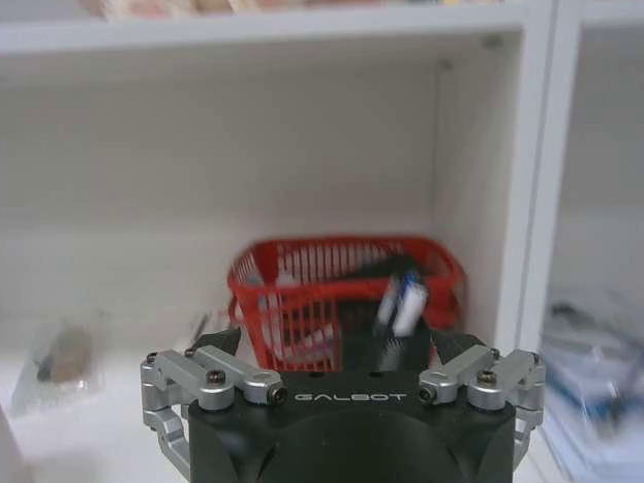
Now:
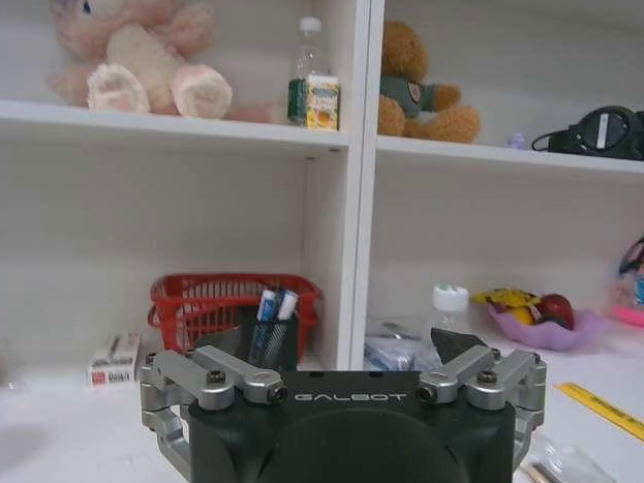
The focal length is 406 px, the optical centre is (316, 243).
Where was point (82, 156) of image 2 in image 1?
[145, 97]
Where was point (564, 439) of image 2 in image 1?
out of view
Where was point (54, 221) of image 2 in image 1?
[127, 181]
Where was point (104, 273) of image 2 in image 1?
[188, 239]
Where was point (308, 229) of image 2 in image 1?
[442, 172]
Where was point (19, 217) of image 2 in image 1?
[92, 179]
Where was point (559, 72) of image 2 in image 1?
out of view
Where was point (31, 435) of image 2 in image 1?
[84, 470]
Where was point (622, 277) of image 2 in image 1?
out of view
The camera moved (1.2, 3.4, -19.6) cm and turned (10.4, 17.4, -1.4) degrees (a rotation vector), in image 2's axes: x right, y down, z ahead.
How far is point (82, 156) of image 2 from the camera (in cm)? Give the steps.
In image 1: (145, 97)
Lens distortion: small
Corrected for the turn = (145, 97) rotated by (-10.4, -17.4, 1.4) degrees = (-9, 150)
Shift in x = -9 − 82 = -91 px
Pixels from centre = -9 − 316 = -325 px
Depth = (focal length × move right − pixels from centre × move ahead) / shift = (406 × 1.2 − (-325) × (-19.6)) / (-91) = (487.2 − 6370) / (-91) = -5882.8 / (-91) = 64.6 cm
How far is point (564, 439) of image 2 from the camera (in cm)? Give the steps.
In image 1: out of view, so can't triangulate
Depth ≈ 46.0 cm
